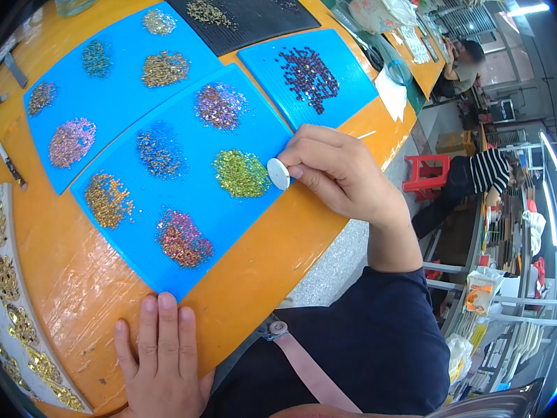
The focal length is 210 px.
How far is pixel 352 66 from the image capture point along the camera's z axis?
0.27 m

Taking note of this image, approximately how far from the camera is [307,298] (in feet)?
3.86

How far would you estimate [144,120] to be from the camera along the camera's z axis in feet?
0.47

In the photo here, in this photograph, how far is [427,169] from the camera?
5.644 ft

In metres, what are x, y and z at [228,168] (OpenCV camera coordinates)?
(-0.044, -0.035, 0.182)

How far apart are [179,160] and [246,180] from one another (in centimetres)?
6.2

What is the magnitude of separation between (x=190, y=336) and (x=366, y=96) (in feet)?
1.25

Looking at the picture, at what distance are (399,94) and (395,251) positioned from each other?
324mm

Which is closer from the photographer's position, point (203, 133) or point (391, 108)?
point (203, 133)

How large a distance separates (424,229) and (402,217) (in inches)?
80.24

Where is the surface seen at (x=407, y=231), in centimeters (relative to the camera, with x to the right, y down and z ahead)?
(16.1, 2.8, 23.3)

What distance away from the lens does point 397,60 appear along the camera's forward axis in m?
0.29

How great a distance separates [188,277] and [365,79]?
36.2 centimetres

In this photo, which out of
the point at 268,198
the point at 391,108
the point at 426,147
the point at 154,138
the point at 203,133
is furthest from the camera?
the point at 426,147

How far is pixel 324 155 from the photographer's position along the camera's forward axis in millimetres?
165

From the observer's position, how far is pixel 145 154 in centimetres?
14.6

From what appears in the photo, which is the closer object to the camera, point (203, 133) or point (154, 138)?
point (154, 138)

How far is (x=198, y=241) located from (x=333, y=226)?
153 millimetres

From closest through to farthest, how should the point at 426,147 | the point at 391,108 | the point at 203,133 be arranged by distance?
the point at 203,133, the point at 391,108, the point at 426,147

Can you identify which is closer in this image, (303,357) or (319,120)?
(303,357)

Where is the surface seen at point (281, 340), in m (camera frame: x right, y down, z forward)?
(0.003, 0.155, 0.218)

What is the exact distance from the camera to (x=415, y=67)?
453 mm

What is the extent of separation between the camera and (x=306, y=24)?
227 millimetres
